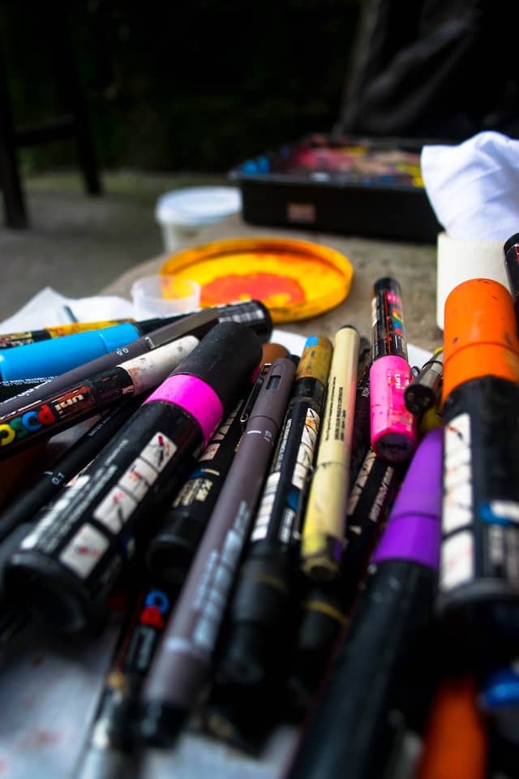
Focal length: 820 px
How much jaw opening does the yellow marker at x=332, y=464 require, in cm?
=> 1.0cm
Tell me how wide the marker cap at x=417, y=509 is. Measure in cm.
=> 1.5cm
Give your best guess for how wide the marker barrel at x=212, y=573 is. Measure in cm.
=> 1.2cm
